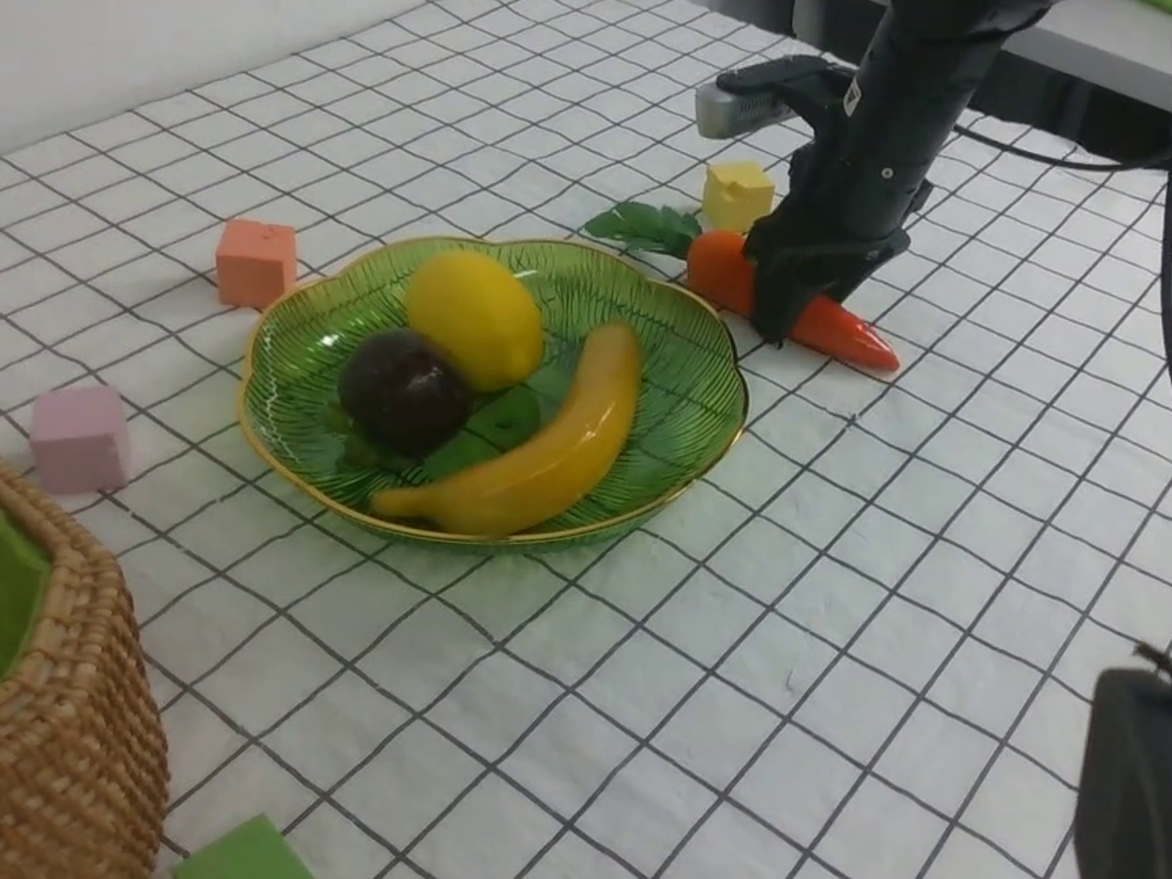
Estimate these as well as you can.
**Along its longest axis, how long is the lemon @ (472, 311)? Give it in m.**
0.078 m or so.

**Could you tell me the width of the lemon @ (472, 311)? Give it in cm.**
It measures about 5.3 cm.

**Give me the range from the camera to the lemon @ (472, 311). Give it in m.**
It's about 0.615 m away.

